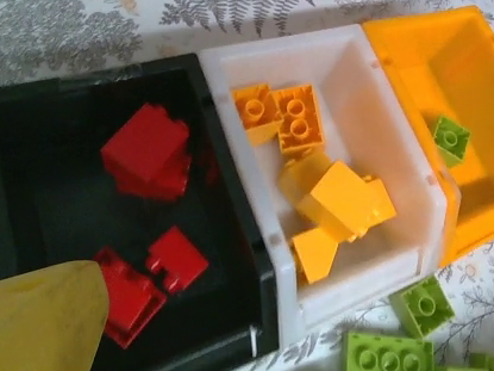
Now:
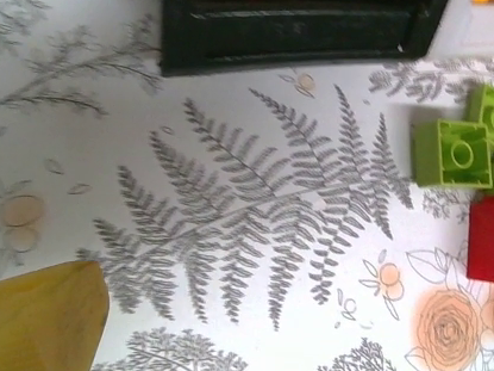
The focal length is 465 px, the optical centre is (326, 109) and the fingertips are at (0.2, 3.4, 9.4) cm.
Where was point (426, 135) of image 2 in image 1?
out of view
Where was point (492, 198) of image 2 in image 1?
out of view
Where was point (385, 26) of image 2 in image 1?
[232, 348]
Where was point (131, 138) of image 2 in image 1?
out of view
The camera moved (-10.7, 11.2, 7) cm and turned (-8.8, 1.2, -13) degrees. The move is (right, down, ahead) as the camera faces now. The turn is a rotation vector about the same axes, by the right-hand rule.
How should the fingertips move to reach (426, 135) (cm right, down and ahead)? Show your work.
Match in image 1: out of view, so can't triangulate
Depth by eye ≈ 22.9 cm
Right of the camera = (x - centre x) * depth / focal length = (426 - 326) * 22.9 / 465 = 4.9 cm
Down from the camera = (y - centre y) * depth / focal length = (135 - 109) * 22.9 / 465 = 1.3 cm
From the fingertips = (right, down, depth) - fingertips = (4.9, 1.3, 22.9) - (0.2, 3.4, 9.4) = (4.7, -2.1, 13.5) cm
Is that point where the fingertips would close? no
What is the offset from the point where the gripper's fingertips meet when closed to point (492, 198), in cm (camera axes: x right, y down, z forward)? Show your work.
Match in image 1: out of view, so can't triangulate
Depth by eye ≈ 24.3 cm
Right of the camera = (x - centre x) * depth / focal length = (492 - 326) * 24.3 / 465 = 8.7 cm
Down from the camera = (y - centre y) * depth / focal length = (198 - 109) * 24.3 / 465 = 4.7 cm
From the fingertips = (right, down, depth) - fingertips = (8.7, 4.7, 24.3) - (0.2, 3.4, 9.4) = (8.5, 1.3, 14.9) cm
Is that point where the fingertips would close? no
